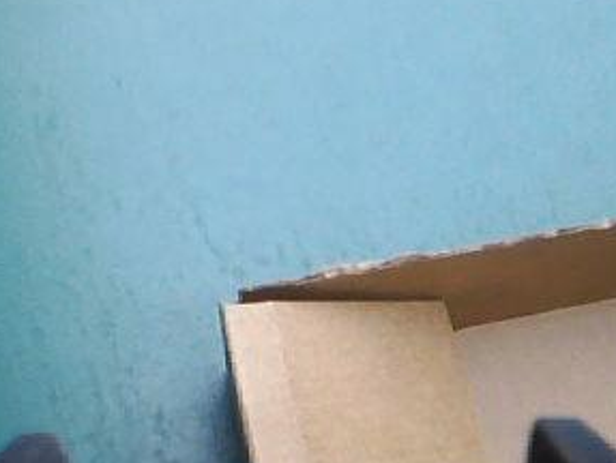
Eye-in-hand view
The range from the camera to the spot at (501, 116) is forty-six centimetres.
The spot at (348, 116) appears at a camera distance of forty-six centimetres.
The range from the camera to the spot at (5, 419) is forty centimetres.
The depth of the spot at (119, 254) is forty-two centimetres.
Looking through the camera, the spot at (67, 136) is about forty-three centimetres away.
